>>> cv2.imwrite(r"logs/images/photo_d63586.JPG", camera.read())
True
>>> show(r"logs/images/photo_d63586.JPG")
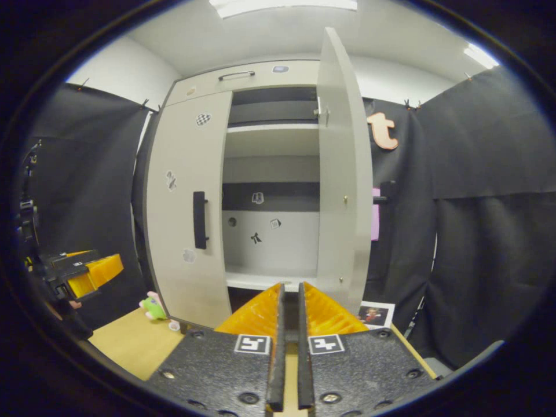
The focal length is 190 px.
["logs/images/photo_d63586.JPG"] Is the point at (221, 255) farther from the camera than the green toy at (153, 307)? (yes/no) no
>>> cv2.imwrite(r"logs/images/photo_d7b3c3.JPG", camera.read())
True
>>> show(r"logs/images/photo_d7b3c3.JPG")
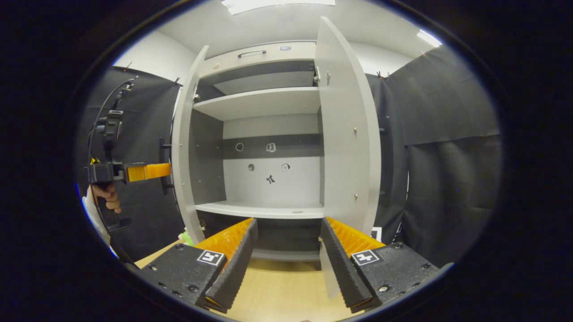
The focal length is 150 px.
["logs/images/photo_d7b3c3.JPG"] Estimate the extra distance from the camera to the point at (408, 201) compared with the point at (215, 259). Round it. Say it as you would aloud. seventy-five centimetres
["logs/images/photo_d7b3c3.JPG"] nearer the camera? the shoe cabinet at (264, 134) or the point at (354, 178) the point at (354, 178)
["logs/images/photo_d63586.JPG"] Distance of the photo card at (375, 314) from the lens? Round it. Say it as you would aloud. fifty-four centimetres
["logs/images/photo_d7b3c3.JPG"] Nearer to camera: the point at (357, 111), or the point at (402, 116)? the point at (357, 111)
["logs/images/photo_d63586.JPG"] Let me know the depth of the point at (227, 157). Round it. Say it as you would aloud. seventy-one centimetres
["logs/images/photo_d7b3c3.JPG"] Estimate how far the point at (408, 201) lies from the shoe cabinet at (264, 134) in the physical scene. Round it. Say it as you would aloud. one hundred twenty centimetres
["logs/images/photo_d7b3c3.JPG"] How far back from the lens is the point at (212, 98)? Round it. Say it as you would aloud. fifty-five centimetres
